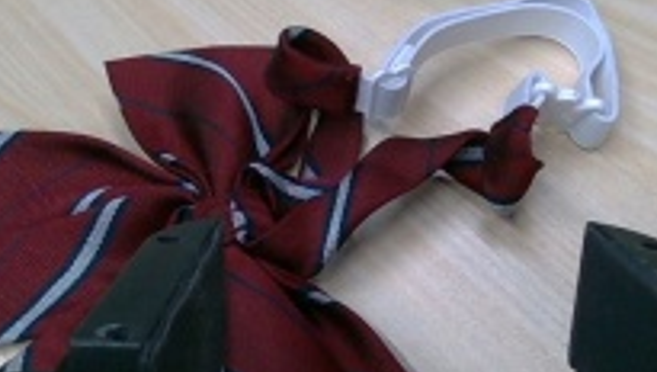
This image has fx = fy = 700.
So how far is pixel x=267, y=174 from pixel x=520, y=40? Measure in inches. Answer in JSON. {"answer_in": 3.3}
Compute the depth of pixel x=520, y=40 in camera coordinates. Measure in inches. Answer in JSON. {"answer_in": 7.5}
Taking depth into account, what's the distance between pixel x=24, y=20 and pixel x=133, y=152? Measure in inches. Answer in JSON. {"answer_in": 3.0}
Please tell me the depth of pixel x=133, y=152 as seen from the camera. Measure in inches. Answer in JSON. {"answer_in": 7.3}
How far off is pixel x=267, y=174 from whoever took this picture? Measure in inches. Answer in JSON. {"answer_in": 6.1}
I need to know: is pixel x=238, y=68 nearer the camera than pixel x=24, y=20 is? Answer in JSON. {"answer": true}
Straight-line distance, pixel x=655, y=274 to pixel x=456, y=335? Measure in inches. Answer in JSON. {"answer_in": 2.6}
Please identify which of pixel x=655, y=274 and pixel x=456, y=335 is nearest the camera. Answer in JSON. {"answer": "pixel x=655, y=274"}
